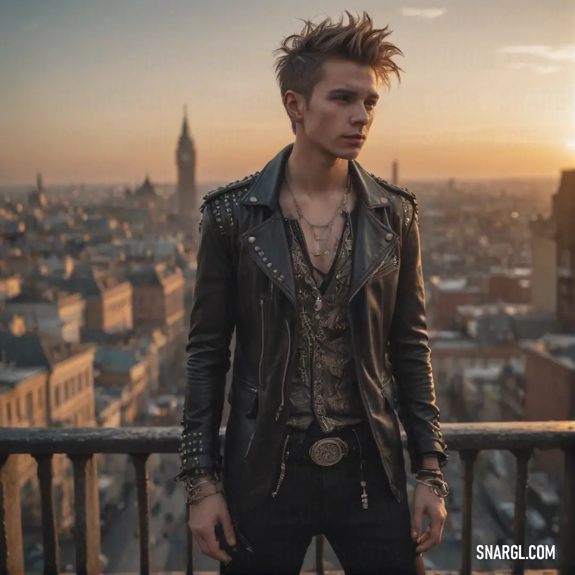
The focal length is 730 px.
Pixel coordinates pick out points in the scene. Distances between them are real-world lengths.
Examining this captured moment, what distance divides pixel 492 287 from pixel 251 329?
41.8m

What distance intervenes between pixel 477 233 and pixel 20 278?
1420 inches

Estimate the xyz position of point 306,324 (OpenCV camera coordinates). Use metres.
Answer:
(0.04, 0.08, 1.64)

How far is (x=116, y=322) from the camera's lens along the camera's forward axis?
4047cm

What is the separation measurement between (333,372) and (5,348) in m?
23.0

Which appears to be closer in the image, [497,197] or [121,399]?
[121,399]

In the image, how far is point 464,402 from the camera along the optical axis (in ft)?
88.7

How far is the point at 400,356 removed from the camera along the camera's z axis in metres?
1.78

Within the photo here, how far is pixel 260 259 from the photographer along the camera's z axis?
1618 millimetres

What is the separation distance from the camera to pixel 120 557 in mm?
14828

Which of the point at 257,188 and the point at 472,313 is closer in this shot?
the point at 257,188

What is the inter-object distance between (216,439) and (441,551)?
1600 centimetres

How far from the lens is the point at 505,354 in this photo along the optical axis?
30.7 m

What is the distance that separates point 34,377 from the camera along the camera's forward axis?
20984 mm

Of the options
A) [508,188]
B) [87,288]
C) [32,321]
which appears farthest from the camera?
[508,188]

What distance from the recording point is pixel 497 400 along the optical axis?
26.0 m

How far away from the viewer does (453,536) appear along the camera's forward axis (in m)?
17.5

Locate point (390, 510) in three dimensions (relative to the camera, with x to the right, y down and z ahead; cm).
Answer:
(24, 51, 168)

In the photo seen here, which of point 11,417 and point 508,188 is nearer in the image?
point 11,417

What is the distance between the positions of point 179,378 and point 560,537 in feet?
109

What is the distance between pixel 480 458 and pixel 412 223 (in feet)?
68.9

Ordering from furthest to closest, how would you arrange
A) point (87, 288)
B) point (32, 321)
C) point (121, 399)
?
1. point (87, 288)
2. point (32, 321)
3. point (121, 399)

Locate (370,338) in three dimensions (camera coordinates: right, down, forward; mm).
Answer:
(187, 114, 1641)
